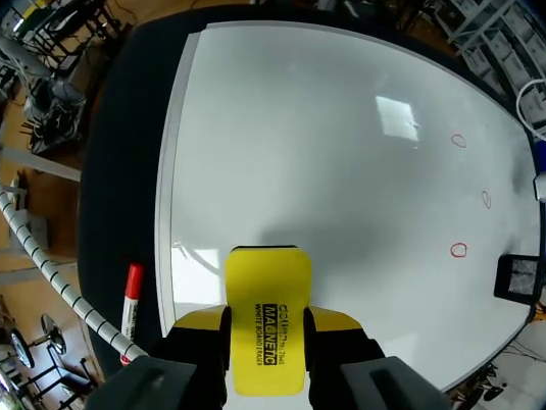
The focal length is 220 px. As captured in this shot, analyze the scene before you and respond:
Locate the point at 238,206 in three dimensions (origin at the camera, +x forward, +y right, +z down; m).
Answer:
(0.192, -0.031, 0.001)

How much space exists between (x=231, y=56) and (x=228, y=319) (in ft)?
0.872

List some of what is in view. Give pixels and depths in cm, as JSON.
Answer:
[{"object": "marker", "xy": [129, 299], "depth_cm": 17.1}, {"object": "eraser", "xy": [268, 319], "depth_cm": 10.2}]

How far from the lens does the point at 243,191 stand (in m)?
0.194

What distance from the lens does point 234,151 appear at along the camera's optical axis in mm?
198

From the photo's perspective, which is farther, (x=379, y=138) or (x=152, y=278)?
(x=379, y=138)

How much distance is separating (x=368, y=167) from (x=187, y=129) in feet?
0.621

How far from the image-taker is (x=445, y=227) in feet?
0.659

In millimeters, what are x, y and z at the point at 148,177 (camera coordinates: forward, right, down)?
(194, -127, -29)

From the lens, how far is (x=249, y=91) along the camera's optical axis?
0.206 m

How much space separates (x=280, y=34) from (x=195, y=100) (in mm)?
149

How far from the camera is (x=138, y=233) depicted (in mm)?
188

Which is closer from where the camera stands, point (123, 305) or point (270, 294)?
point (270, 294)

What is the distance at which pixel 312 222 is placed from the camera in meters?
0.194

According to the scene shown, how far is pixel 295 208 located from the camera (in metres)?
0.194

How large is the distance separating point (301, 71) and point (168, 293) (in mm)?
276

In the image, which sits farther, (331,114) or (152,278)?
(331,114)

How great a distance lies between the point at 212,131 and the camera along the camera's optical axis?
0.654ft
